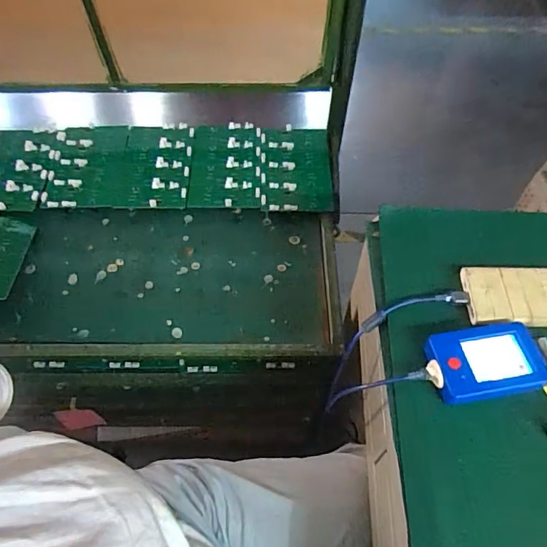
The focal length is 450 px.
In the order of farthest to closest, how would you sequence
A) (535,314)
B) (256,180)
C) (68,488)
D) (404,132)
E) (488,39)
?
(488,39) > (404,132) > (256,180) > (535,314) > (68,488)

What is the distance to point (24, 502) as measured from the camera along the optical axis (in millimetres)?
243

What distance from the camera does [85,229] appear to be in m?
0.859

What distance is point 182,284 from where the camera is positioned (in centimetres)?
78.8

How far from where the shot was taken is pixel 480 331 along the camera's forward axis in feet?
1.529

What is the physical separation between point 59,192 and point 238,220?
355mm

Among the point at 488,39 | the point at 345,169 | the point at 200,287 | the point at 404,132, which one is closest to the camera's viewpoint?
the point at 200,287

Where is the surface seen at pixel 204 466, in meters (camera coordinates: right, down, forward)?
(-0.093, 0.258, 0.584)

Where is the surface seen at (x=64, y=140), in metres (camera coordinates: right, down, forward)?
(-0.447, -0.281, 0.975)

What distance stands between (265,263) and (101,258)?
0.301 m

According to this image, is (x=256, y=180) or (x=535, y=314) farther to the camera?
(x=256, y=180)

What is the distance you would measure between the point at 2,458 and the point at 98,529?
73 millimetres

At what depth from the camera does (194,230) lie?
2.813ft

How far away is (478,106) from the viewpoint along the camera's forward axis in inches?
81.71

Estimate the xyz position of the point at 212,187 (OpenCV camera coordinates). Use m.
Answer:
(-0.120, -0.167, 0.894)

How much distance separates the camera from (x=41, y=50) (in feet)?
2.815

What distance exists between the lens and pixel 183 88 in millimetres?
932

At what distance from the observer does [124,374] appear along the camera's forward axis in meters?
0.801

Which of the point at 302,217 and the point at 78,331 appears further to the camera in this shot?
the point at 302,217

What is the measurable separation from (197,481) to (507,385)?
0.372 metres

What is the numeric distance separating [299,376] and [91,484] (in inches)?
21.70

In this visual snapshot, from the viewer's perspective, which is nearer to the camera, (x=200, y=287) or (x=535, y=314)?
(x=535, y=314)

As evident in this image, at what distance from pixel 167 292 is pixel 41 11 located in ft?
1.744
